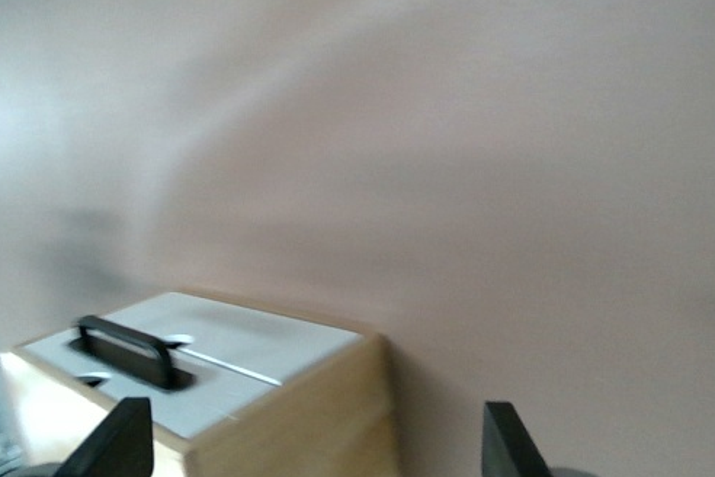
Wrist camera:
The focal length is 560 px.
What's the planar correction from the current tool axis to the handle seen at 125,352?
Go 19.3 centimetres left and 10.6 centimetres down.
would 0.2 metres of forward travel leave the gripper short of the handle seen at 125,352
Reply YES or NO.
YES
